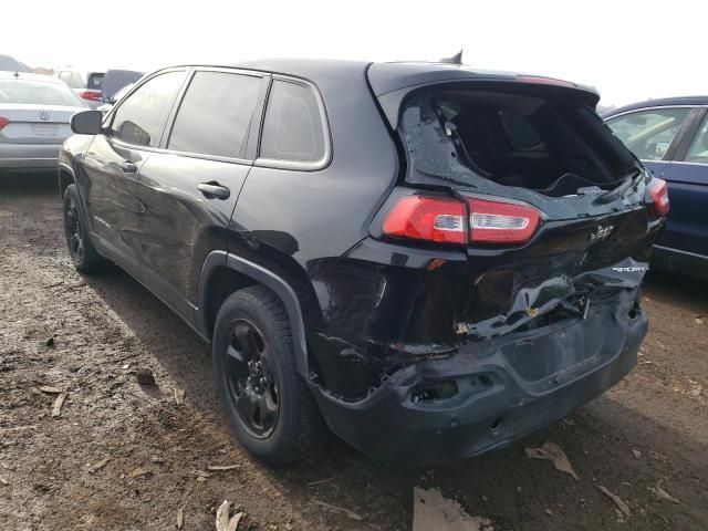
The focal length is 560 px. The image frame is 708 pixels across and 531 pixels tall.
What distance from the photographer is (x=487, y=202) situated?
71.0 inches

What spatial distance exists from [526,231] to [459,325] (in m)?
0.38

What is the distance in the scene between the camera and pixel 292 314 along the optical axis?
7.00ft

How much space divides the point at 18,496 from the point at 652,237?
9.72ft

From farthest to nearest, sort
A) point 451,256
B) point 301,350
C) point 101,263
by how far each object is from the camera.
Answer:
point 101,263 → point 301,350 → point 451,256

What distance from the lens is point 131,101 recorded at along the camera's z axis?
150 inches

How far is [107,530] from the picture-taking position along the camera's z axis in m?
2.13

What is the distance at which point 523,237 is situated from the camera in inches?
72.9

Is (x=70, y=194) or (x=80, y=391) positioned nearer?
(x=80, y=391)

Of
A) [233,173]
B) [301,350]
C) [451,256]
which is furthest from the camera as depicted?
[233,173]

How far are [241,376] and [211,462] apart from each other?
0.40 meters

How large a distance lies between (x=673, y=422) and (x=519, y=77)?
6.82 feet

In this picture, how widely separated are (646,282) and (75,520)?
4.87 metres

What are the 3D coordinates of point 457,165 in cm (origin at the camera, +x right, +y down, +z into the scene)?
(34, -33, 187)

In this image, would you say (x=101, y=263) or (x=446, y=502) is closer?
(x=446, y=502)

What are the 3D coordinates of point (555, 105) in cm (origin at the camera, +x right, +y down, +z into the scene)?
(92, -73, 258)

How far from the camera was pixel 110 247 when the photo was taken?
3.87m

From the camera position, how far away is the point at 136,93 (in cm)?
378

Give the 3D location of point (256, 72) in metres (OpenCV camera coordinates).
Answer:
(-0.46, -0.91, 2.66)

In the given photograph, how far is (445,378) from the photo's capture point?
184cm

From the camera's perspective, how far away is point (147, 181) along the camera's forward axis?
3.14 metres

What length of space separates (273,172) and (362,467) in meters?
1.37

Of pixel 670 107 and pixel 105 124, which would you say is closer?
pixel 105 124
